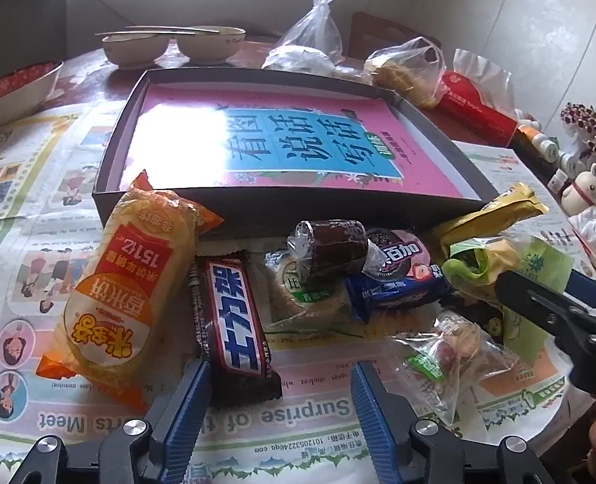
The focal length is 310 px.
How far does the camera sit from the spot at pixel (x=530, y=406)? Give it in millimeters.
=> 142mm
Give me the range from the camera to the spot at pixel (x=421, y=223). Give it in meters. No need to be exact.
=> 0.21m
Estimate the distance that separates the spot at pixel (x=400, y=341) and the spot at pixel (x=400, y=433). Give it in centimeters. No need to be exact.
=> 7cm
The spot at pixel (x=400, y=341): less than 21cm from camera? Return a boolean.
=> true
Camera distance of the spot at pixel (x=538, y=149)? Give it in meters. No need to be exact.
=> 0.48m
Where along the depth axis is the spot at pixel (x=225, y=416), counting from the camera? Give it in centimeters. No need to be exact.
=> 11cm
